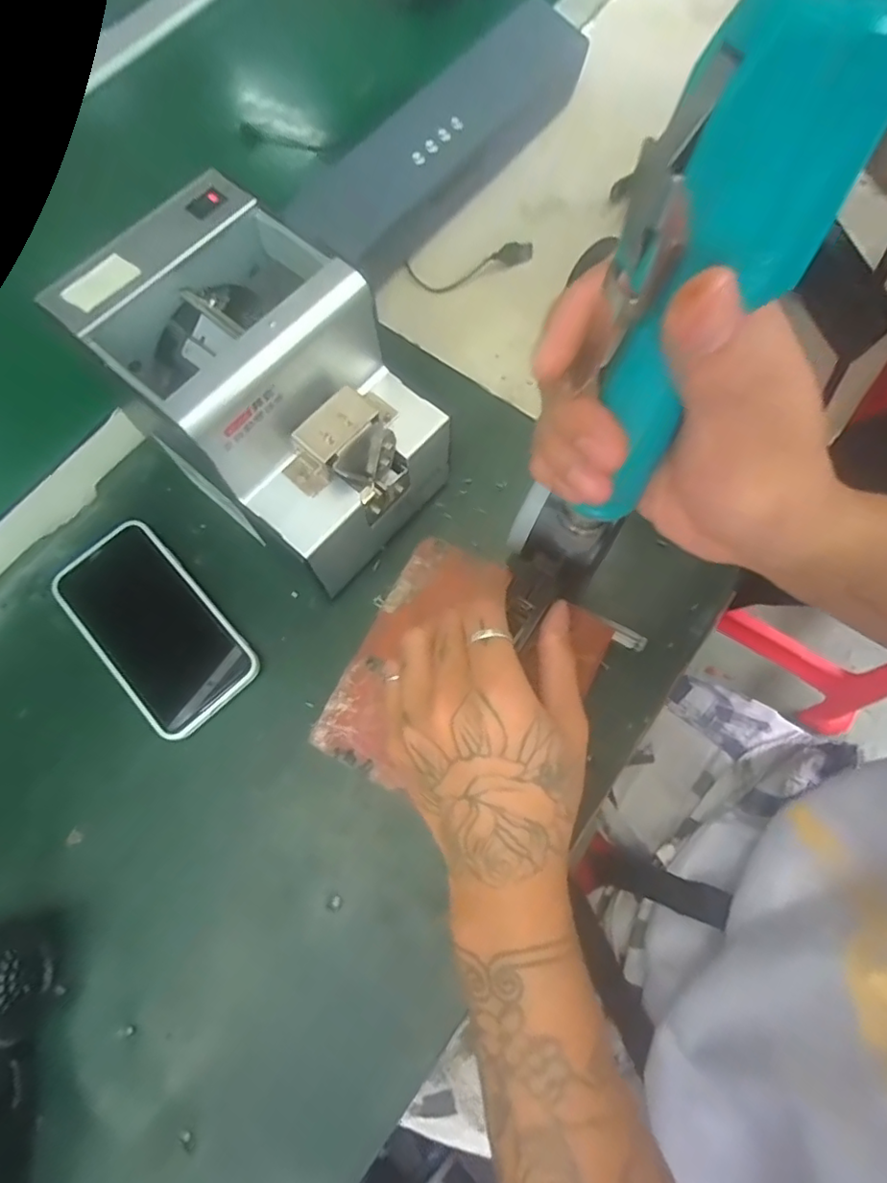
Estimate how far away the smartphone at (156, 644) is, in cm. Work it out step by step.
Edges: (86, 550), (219, 710)
Actual span across the view ≈ 13.8 cm
Apparent span = √((219 - 86)² + (710 - 550)²) = 208 px
Focal length ≈ 580 px
Depth = focal length × actual span / apparent span = 580 × 13.8 / 208 = 38.5 cm
